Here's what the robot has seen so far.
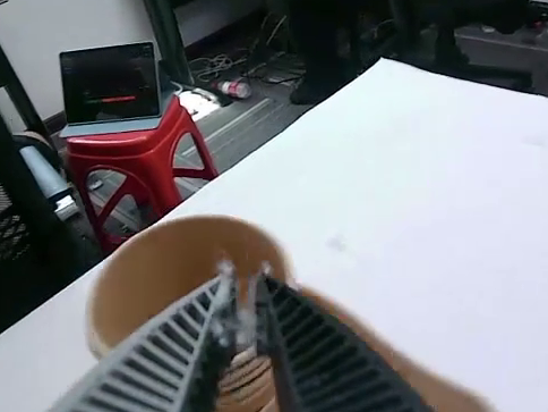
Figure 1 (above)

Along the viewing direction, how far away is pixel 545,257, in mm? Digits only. 369
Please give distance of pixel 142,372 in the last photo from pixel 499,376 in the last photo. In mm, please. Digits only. 284
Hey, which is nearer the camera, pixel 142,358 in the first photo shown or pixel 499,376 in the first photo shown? pixel 142,358 in the first photo shown
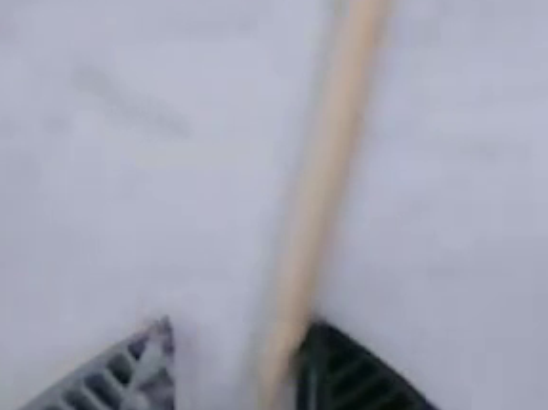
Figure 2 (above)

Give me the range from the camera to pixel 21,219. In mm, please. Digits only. 129
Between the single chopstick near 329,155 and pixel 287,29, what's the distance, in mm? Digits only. 20
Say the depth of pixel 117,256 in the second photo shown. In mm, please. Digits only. 132
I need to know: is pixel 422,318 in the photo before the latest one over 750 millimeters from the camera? No.
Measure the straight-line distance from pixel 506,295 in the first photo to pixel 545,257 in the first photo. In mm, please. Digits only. 46
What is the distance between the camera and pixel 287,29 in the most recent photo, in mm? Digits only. 120
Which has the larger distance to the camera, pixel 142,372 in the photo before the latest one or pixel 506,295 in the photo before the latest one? pixel 506,295 in the photo before the latest one
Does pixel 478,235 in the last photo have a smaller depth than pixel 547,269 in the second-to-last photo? Yes.
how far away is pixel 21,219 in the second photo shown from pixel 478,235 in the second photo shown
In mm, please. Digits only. 69
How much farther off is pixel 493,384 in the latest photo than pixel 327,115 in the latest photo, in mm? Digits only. 21
